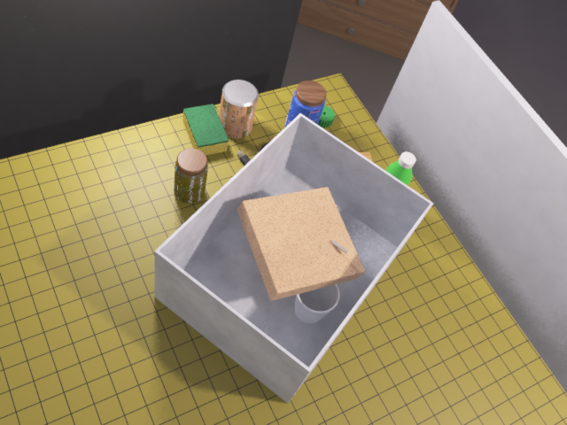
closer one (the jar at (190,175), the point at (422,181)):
The jar at (190,175).
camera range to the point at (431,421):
1.054 meters.
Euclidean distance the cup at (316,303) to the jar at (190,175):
0.332 meters.
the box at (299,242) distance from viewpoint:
1.048 meters.
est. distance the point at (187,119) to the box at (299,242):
0.400 meters.
